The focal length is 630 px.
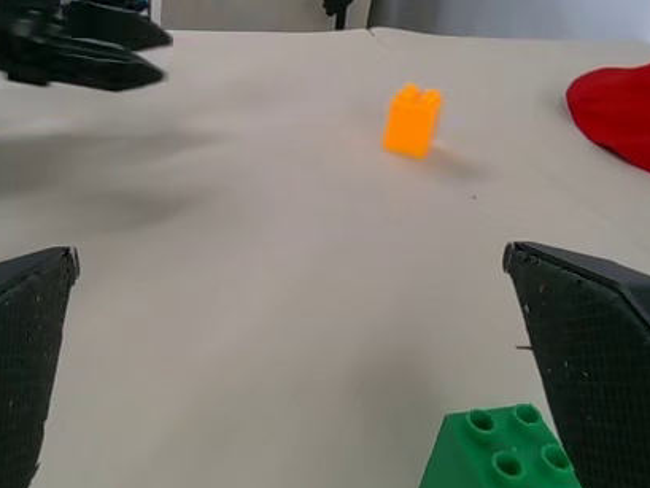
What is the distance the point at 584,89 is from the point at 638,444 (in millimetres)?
550

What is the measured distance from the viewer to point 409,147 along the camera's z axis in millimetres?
441

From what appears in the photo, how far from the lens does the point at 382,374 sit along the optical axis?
0.853ft

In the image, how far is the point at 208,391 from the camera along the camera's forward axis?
239mm

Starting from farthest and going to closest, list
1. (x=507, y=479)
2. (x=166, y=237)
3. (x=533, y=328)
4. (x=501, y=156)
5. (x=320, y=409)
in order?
(x=501, y=156) > (x=166, y=237) > (x=320, y=409) > (x=507, y=479) > (x=533, y=328)

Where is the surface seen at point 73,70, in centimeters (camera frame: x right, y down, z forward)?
(-14.2, -9.8, 33.9)

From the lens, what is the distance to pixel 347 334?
0.911 ft

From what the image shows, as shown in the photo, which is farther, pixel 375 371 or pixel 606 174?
pixel 606 174

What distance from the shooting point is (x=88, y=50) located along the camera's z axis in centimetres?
33.5

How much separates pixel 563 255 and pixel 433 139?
390 mm

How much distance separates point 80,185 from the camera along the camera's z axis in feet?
1.140

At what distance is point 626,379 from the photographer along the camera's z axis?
0.076 metres

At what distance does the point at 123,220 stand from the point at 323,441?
0.550ft

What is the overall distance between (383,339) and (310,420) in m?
0.058

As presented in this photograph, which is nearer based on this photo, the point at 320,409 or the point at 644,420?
the point at 644,420

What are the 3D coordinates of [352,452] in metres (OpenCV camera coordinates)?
(0.009, 0.073, 0.227)

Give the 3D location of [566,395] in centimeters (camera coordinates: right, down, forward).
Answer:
(3.3, 2.1, 8.9)

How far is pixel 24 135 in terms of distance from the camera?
378 mm

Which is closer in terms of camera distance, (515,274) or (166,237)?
(515,274)

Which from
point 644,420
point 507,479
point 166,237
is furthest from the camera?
point 166,237

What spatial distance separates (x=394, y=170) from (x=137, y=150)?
169mm

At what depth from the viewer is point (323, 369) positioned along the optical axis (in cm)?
25.8
